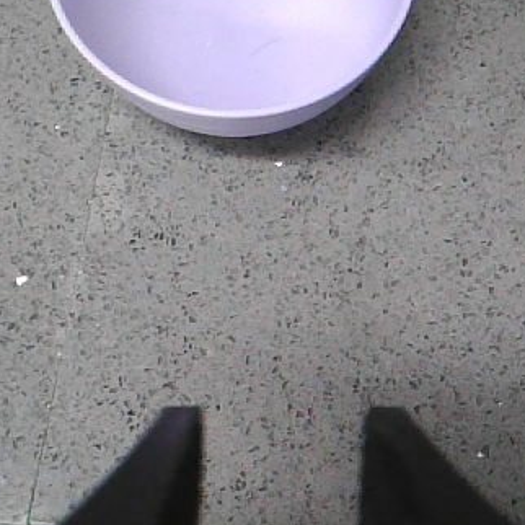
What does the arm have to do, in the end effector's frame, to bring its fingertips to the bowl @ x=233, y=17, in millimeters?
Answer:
18 mm left / 46 mm up / 253 mm forward
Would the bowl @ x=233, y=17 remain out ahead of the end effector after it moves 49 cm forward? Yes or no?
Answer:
no
